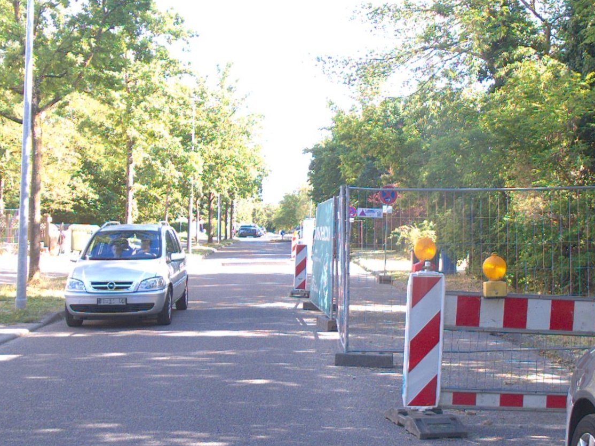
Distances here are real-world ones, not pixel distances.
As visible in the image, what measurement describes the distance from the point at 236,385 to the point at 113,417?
1720 mm

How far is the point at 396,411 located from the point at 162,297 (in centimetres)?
781

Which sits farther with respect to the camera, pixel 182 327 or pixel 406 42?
pixel 406 42

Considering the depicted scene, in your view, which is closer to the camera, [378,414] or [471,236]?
[378,414]

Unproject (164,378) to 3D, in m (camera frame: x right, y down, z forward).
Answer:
(-1.38, 1.54, 8.94)

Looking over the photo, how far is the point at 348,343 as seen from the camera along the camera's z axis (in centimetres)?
1179

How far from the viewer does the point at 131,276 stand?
46.3 feet

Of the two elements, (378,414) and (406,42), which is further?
(406,42)

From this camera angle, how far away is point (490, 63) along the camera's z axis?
69.9 feet

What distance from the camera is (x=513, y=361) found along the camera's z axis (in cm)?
1064

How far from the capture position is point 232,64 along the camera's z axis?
78493mm

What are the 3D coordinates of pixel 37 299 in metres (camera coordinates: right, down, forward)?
(-5.21, 1.46, 17.37)

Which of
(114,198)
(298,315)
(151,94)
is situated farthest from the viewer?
(114,198)

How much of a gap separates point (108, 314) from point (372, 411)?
755 centimetres

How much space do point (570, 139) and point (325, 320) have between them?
5.16 meters

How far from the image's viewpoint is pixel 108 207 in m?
66.0

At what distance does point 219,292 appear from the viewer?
21.6 metres

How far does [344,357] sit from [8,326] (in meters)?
6.38

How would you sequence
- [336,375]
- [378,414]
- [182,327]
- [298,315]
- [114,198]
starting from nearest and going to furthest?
[378,414] → [336,375] → [182,327] → [298,315] → [114,198]

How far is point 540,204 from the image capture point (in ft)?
53.9

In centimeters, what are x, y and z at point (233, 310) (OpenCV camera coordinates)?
(-121, 159, 1646)

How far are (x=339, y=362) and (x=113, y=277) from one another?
5.42 m

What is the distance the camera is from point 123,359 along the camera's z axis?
34.2 feet
